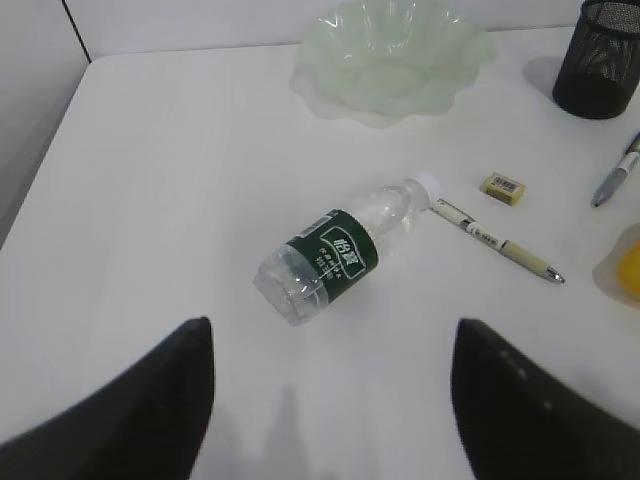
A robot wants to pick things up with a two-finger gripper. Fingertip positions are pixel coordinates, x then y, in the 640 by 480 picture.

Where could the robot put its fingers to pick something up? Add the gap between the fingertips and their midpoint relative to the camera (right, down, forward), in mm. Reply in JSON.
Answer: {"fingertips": [[300, 229], [356, 308]], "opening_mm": 90, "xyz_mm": [5, 36, 392]}

